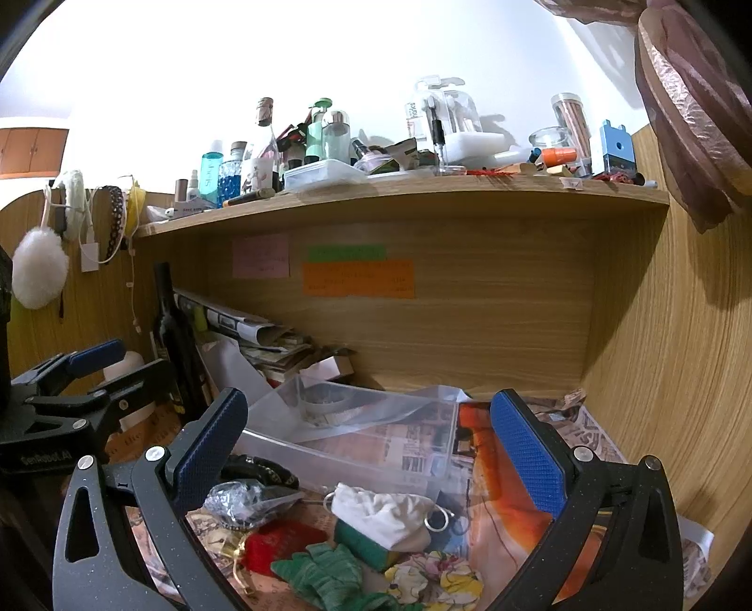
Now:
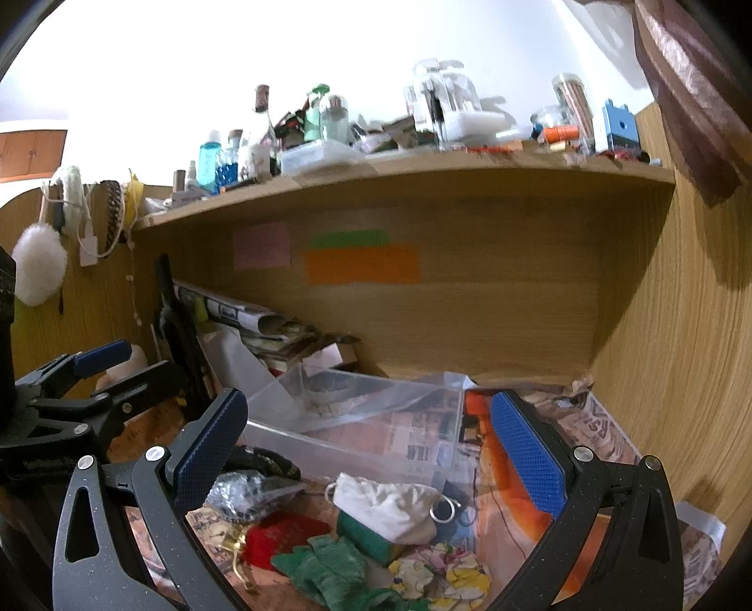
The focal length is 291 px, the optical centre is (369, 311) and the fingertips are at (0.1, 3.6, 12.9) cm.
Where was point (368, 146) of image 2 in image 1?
[370, 165]
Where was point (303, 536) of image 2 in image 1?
[302, 543]
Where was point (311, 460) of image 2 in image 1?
[308, 470]
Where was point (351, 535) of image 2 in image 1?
[348, 542]
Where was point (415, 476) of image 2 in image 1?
[409, 486]
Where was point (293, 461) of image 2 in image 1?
[292, 471]
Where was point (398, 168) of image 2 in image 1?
[399, 189]
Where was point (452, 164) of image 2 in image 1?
[451, 186]
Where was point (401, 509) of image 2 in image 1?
[396, 517]
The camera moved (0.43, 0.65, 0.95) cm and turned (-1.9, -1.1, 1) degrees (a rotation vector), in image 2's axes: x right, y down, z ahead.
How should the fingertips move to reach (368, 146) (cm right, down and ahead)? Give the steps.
Match in image 1: (370, 165)
Lens distortion: too large to triangulate
Estimated depth ≈ 27.0 cm
Right of the camera ≈ 0.0 cm
Down from the camera ≈ -17.3 cm
From the fingertips = (right, down, depth) - fingertips = (0.0, -17.3, 27.0) - (0.1, 3.6, 12.9) = (-0.1, -20.9, 14.1) cm
Would the fingertips close on that exact spot? no
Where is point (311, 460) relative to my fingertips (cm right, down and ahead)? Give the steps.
Match in image 1: (308, 470)
Lens distortion: too large to triangulate
Estimated depth ≈ 28.1 cm
Right of the camera ≈ -6.3 cm
Down from the camera ≈ 16.2 cm
From the fingertips = (right, down, depth) - fingertips = (-6.3, 16.2, 28.1) - (0.1, 3.6, 12.9) = (-6.4, 12.6, 15.2) cm
Would the fingertips close on that exact spot? no
